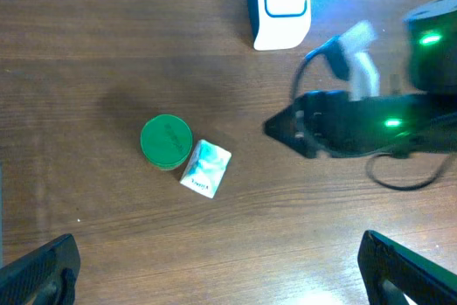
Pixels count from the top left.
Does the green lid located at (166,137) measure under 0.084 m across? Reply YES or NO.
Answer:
YES
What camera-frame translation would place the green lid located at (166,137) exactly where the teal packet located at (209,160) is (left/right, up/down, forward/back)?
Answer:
right by 0.052 m; down by 0.031 m; forward by 0.058 m
